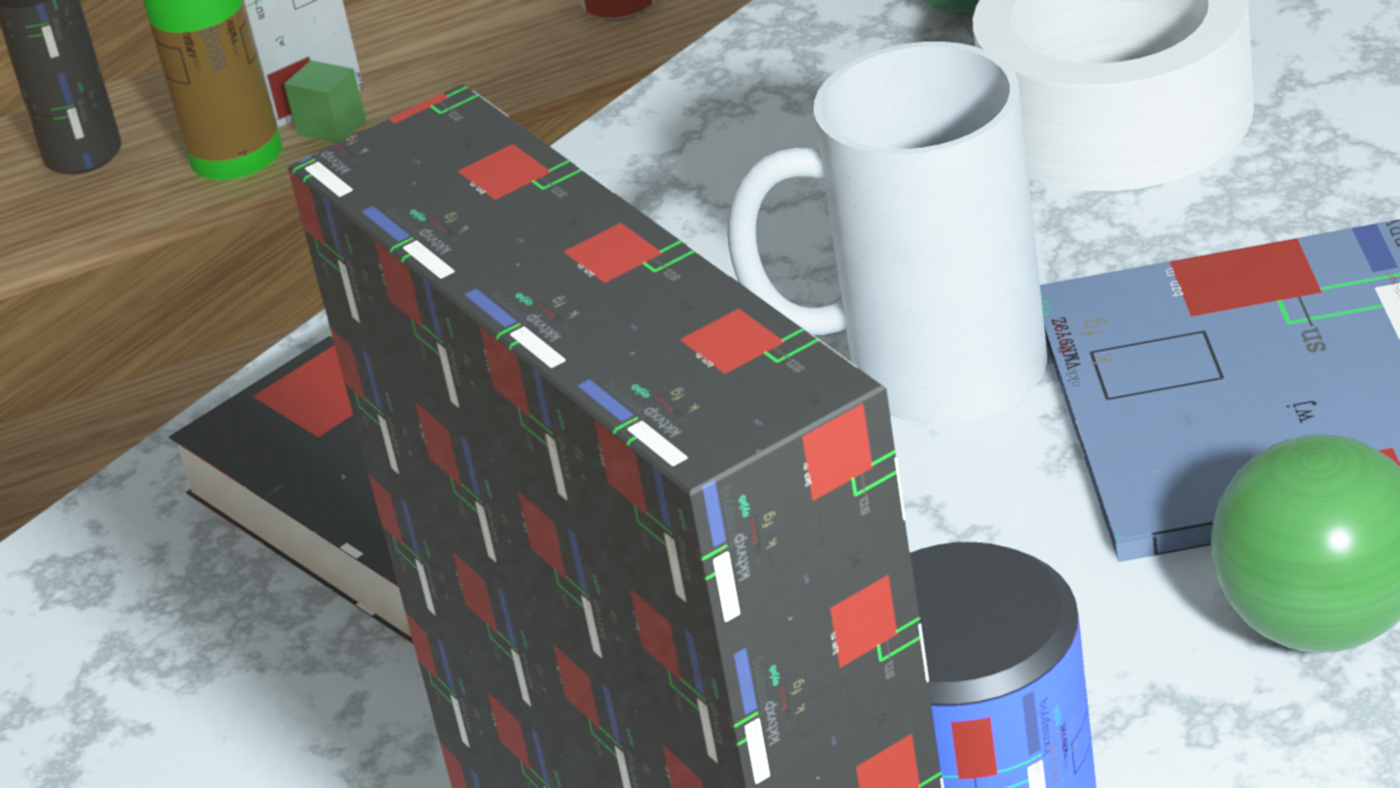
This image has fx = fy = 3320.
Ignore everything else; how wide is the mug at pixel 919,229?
106 millimetres
